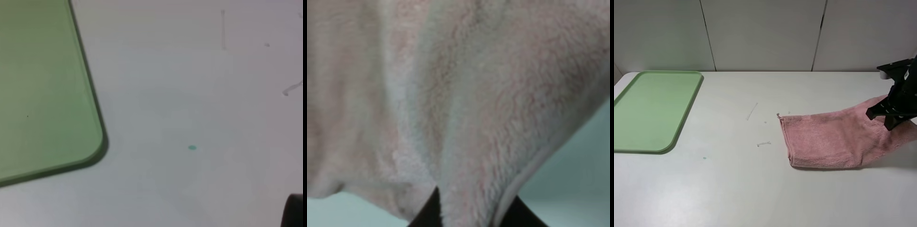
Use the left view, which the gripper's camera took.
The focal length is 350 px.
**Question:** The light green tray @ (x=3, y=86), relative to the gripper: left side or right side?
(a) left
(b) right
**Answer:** (a)

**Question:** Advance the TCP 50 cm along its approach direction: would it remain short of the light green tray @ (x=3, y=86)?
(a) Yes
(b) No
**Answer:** (b)

